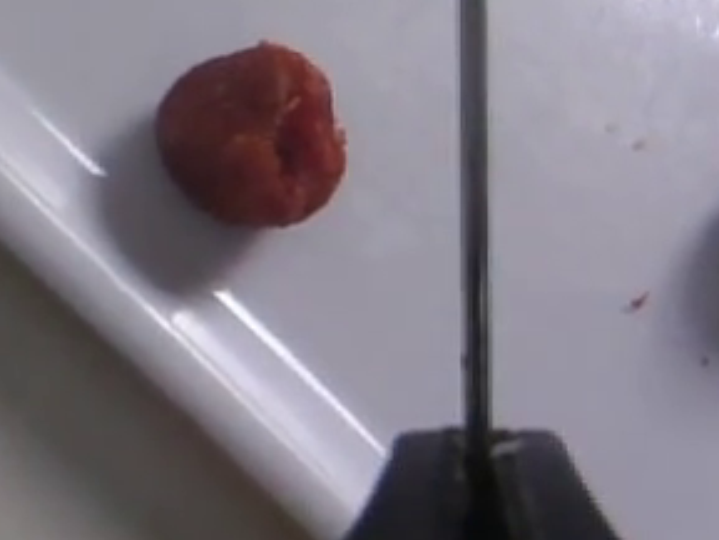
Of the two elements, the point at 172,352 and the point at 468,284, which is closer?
the point at 172,352

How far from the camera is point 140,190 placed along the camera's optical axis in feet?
0.572

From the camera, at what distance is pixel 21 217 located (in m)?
0.163

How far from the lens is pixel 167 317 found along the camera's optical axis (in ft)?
0.553

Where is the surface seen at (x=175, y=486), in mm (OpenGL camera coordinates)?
(-24, -29, -168)

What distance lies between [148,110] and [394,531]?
9.8cm

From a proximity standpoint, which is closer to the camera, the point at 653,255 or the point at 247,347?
the point at 247,347

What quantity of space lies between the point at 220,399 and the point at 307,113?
4.0cm

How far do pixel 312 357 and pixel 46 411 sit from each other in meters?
0.037

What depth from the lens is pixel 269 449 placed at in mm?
170

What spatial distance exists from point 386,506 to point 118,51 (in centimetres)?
9.9

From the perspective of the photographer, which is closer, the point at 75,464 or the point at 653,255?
the point at 75,464

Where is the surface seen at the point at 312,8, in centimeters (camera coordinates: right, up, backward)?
(-0.7, 4.1, -19.1)

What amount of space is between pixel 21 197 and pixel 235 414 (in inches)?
1.57

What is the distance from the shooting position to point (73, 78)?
17.5 centimetres

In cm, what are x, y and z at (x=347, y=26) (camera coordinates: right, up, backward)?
(-0.2, 3.9, -19.2)

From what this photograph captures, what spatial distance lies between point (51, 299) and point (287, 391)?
0.034 meters

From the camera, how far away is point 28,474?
0.162m

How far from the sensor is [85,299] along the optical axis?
165mm

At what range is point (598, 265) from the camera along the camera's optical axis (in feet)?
0.657

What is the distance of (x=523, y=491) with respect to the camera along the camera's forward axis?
0.101 meters
